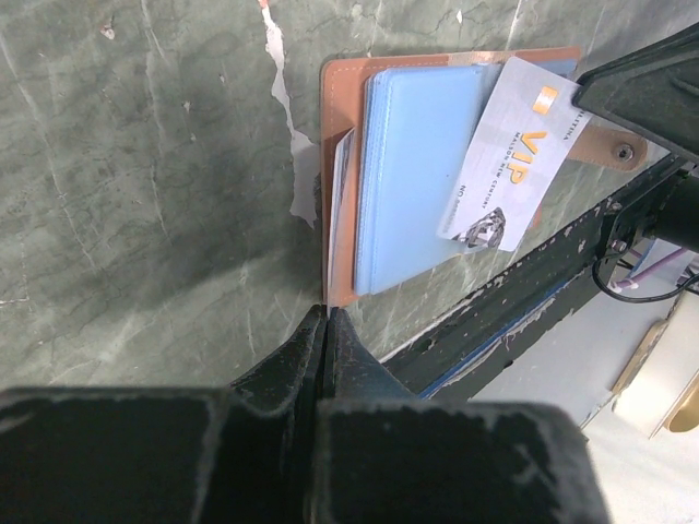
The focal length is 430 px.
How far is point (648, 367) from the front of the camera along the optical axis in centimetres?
79.0

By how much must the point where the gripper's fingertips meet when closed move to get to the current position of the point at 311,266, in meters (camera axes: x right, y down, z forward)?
(-0.017, -0.018, 0.034)

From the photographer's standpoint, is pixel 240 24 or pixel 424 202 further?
pixel 424 202

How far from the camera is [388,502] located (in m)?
0.029

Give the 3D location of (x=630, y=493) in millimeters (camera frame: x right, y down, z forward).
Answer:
(917, 745, 1376)

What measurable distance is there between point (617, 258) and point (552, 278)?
0.105m

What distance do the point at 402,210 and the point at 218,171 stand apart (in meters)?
0.078

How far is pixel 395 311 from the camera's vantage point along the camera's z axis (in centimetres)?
23.6

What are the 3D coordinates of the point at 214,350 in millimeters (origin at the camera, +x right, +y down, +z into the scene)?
(-54, 35, 172)

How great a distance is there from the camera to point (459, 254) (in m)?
0.245

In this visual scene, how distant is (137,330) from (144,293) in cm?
1.5

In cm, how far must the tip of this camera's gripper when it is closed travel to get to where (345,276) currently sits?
4.5

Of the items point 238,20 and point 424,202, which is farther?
point 424,202

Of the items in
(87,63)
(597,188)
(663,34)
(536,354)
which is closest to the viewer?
(87,63)

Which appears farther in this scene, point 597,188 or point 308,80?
point 597,188

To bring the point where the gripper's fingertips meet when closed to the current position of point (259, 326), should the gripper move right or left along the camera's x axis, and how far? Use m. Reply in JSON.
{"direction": "left", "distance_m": 0.039}

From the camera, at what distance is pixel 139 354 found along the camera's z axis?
0.496 ft

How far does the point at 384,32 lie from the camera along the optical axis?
0.500 ft

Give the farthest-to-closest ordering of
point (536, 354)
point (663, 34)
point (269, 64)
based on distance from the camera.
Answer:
point (536, 354)
point (663, 34)
point (269, 64)

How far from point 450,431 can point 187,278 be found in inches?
5.27

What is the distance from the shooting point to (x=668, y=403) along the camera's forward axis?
2.538 feet

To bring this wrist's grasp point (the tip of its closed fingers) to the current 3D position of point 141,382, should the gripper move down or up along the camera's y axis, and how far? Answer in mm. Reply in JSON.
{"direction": "down", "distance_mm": 25}

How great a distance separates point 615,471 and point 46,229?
171.7 centimetres

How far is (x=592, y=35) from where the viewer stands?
0.757ft

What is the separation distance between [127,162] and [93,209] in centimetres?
1.7

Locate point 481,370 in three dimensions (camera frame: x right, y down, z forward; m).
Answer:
(0.103, 0.082, 0.331)

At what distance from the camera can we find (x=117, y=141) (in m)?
0.117
